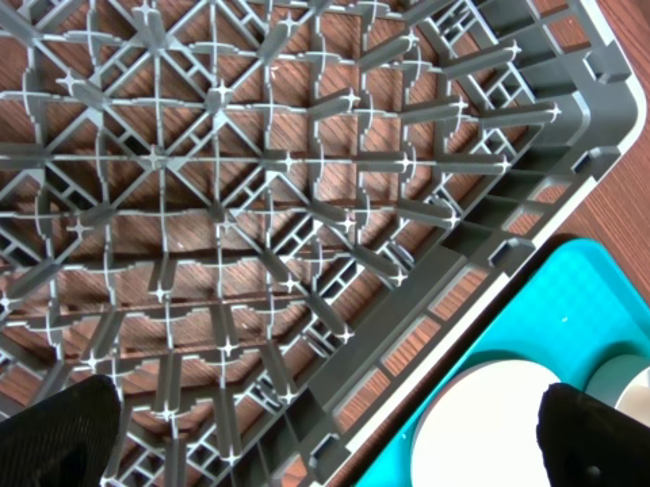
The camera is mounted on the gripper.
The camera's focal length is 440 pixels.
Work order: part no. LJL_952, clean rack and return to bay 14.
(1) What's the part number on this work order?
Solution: The part number is LJL_952.
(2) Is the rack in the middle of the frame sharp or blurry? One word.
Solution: Sharp
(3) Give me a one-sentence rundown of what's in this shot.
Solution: A grey plastic dish rack with rows of upright prongs sits on a wood-grain surface, next to a turquoise tray holding a round white item and part of a cup-like one, with dark gripper tips at the lower corners.
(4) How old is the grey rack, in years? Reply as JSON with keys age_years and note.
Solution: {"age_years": null, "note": "can't tell the age from a photo"}
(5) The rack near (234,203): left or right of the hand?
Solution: left
